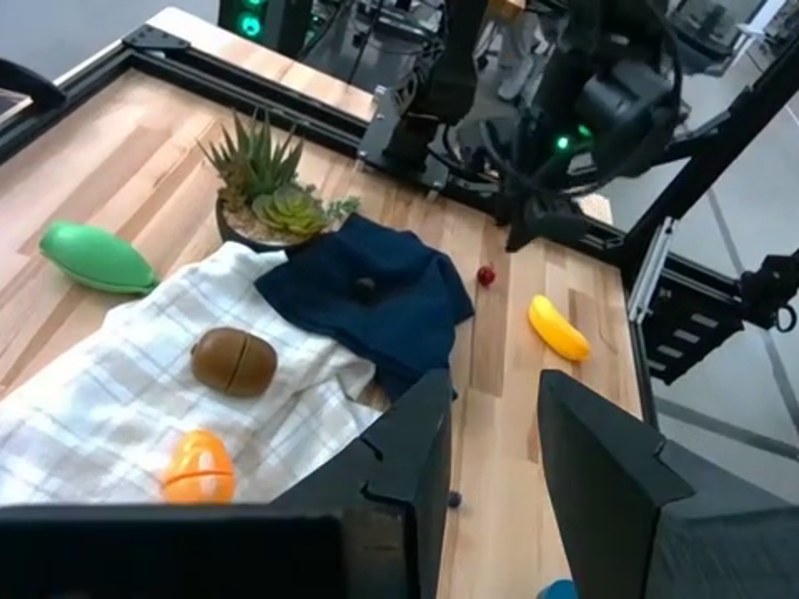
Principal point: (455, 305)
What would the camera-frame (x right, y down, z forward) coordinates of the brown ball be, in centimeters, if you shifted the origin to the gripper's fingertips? (-18.4, 2.4, 31.8)
